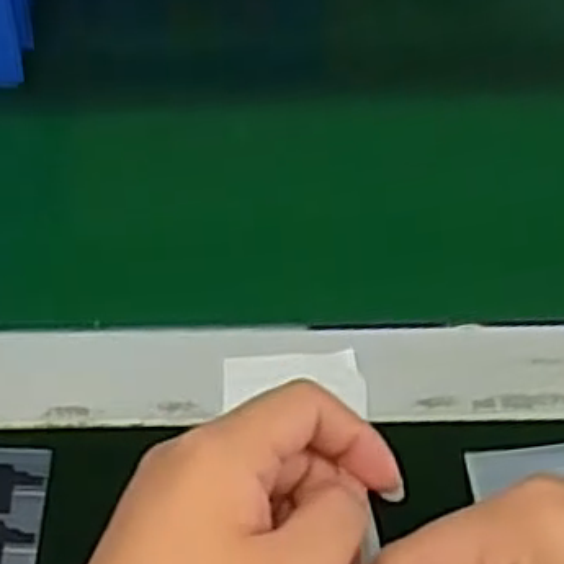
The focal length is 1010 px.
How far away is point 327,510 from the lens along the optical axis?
27.1cm

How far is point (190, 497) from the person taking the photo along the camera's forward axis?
25.7 centimetres

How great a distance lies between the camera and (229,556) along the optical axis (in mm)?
251

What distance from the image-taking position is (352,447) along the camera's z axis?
11.76 inches

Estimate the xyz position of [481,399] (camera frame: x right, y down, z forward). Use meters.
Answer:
(0.069, 0.042, 0.362)

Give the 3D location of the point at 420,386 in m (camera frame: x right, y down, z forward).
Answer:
(0.049, 0.037, 0.364)

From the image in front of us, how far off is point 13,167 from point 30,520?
0.305 m

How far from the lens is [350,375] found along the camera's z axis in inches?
14.37

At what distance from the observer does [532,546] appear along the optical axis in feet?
0.852

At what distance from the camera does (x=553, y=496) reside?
268 mm

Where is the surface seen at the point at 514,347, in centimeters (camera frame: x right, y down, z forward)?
(8.5, 2.5, 38.6)

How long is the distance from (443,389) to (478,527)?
9.9 centimetres

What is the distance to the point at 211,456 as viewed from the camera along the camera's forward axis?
0.262m

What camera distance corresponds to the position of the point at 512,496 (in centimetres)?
27.1
